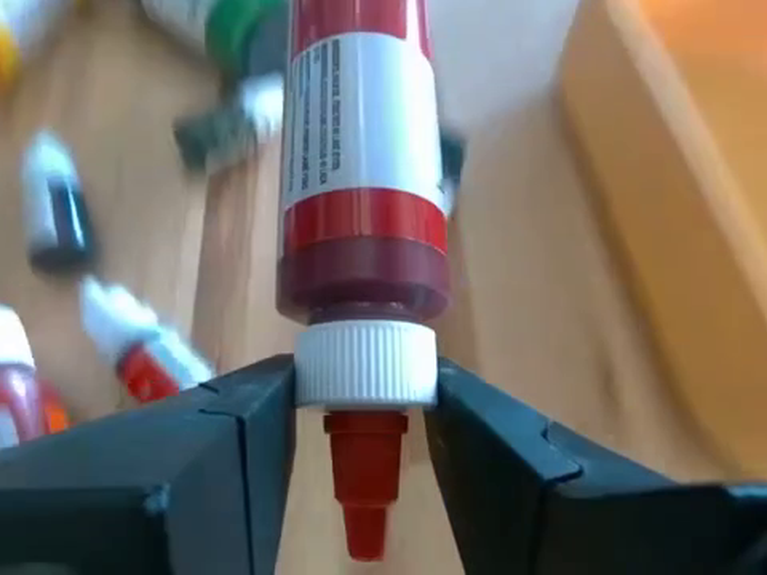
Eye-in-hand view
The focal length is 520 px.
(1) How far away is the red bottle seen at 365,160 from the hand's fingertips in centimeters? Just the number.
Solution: 4.4
